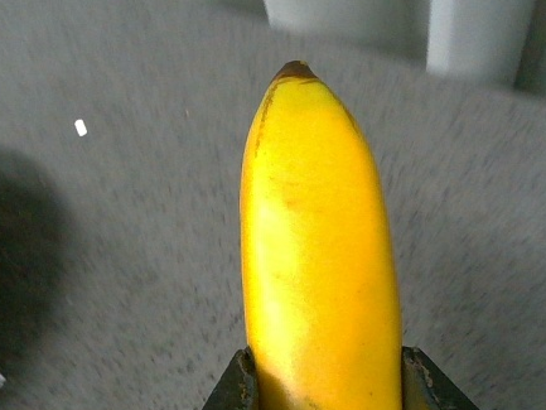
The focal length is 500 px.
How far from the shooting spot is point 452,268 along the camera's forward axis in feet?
0.791

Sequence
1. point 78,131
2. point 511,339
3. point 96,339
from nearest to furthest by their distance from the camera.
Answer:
point 511,339 < point 96,339 < point 78,131

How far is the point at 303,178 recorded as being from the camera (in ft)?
0.320

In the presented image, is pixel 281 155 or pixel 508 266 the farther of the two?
pixel 508 266

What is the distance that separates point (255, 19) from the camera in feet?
1.232

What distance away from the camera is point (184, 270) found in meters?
0.276

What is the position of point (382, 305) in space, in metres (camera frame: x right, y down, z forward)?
(0.020, 0.019, 0.092)

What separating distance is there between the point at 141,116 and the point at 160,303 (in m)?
0.146

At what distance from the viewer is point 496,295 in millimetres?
228

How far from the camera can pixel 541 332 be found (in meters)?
0.215

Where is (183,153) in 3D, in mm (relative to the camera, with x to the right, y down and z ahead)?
(-57, -33, 325)

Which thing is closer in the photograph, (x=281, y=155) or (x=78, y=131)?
(x=281, y=155)

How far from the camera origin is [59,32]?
1.436ft

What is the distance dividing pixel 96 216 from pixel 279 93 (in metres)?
0.236

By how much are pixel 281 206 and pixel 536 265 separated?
0.184 meters

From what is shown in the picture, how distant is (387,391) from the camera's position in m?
0.088

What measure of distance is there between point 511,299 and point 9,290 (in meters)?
0.282

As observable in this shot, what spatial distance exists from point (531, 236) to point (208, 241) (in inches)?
6.53

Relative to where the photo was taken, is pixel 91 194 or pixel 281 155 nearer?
pixel 281 155

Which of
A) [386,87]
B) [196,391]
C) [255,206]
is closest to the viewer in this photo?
[255,206]

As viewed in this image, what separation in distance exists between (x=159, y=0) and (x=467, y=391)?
14.47 inches

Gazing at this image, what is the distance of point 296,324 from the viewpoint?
8.9 centimetres

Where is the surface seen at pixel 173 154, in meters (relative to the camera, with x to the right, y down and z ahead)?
(-0.064, -0.032, 0.327)
